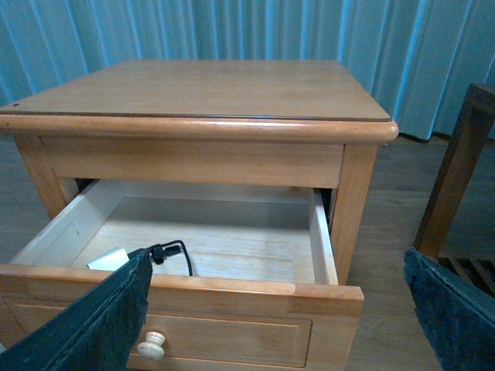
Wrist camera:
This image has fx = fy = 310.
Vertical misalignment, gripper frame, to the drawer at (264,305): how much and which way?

14.5 centimetres down

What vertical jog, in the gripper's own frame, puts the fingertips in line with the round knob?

19.7 centimetres down

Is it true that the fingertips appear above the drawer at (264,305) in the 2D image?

yes

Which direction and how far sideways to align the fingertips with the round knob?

9.7 centimetres left

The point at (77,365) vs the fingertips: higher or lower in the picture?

lower

